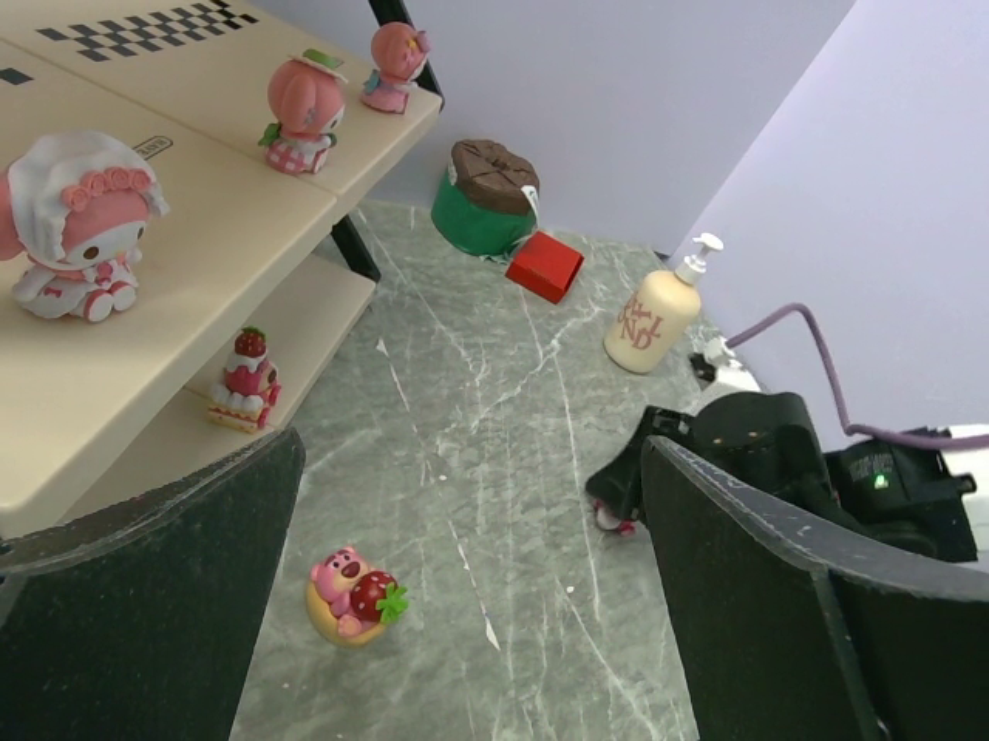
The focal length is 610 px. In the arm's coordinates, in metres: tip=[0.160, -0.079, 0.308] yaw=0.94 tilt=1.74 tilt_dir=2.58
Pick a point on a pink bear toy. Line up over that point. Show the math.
Pink bear toy: at (399, 47)
Spot straight below the gripper: below the image
Error right in the image ≈ -0.063 m
Error up in the image ≈ 0.360 m
Image right, in the arm's axes = (cos(yaw), sin(yaw)) = (cos(0.94), sin(0.94)) = (0.590, 0.808)
Image up, in the arm's axes = (-sin(yaw), cos(yaw)) = (-0.808, 0.590)
Move = error right × image right + error up × image up = -0.063 × (0.590, 0.808) + 0.360 × (-0.808, 0.590) = (-0.328, 0.161) m
New position = tip + move = (0.160, -0.079) + (-0.328, 0.161) = (-0.168, 0.082) m
Length of the move = √((-0.328)² + 0.161²) = 0.365 m
Lined up before moving (within 0.02 m)? 0.365 ≥ 0.02, so no
